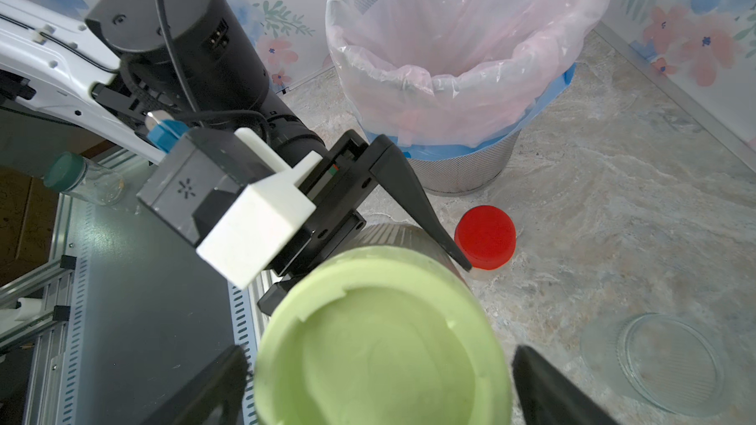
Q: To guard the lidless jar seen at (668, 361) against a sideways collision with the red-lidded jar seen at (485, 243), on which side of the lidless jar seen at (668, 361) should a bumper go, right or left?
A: left
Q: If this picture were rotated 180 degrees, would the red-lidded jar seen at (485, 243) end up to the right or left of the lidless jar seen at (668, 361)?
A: right
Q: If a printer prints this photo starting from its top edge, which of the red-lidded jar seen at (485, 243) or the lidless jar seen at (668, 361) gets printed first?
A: the red-lidded jar
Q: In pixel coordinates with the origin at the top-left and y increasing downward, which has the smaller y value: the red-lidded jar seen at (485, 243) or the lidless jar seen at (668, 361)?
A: the red-lidded jar
